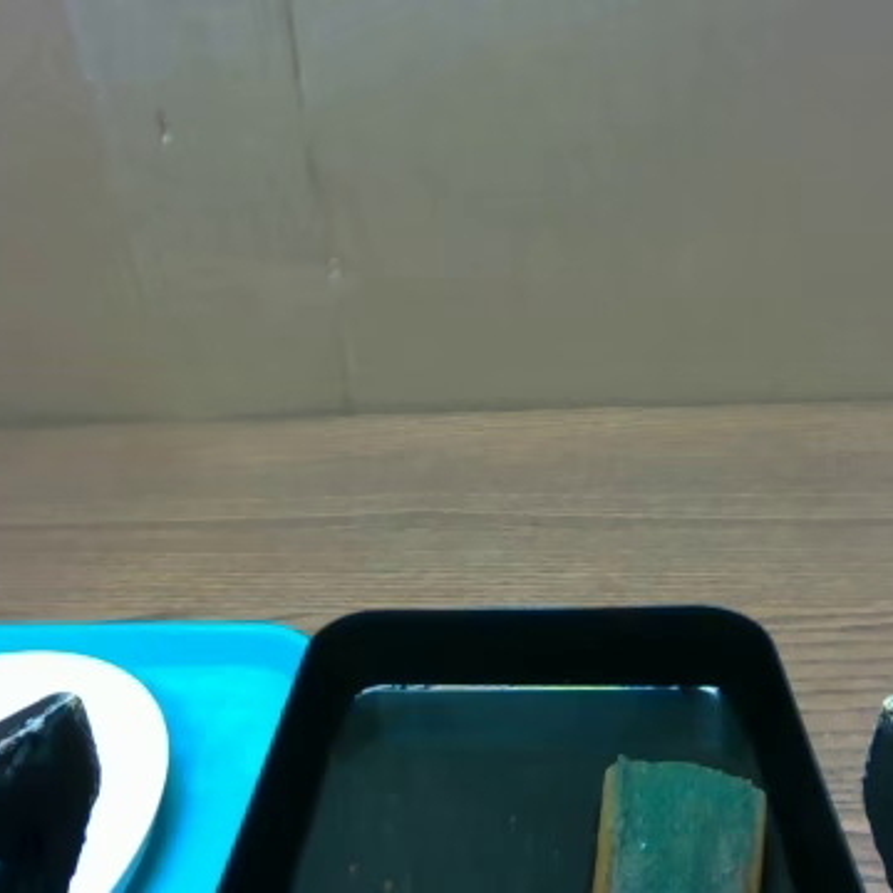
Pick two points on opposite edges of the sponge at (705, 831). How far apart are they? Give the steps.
Physical span ≈ 5.2 cm
Opposite edges: (602, 824), (763, 835)
Span in the image = √((763 − 602)² + (835 − 824)²) = 161 px
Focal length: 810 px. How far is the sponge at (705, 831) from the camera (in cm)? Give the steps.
Depth = focal length × physical span ÷ span in the image = 810 × 5.2 ÷ 161 = 26.2 cm
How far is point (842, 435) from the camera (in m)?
0.558
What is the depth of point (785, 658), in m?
0.365
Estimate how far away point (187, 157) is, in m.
0.568
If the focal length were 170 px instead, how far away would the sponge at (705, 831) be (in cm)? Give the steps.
Depth = focal length × physical span ÷ span in the image = 170 × 5.2 ÷ 161 = 5.5 cm
